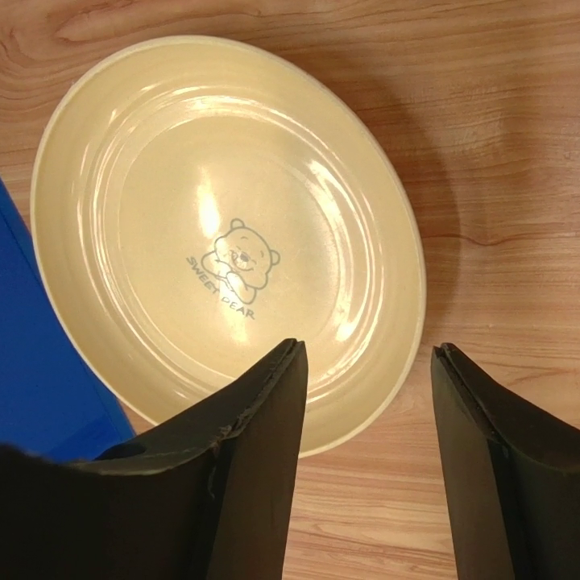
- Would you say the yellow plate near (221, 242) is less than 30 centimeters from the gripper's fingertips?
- yes
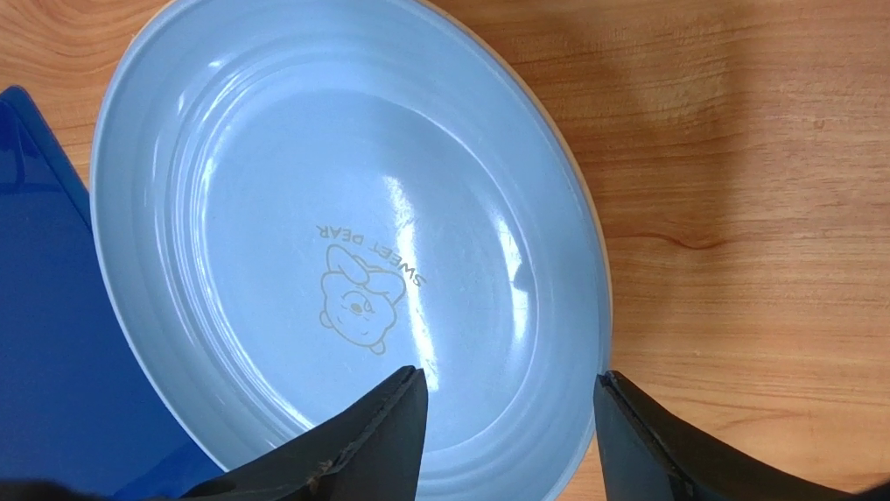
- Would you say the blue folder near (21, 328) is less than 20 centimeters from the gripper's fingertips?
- no
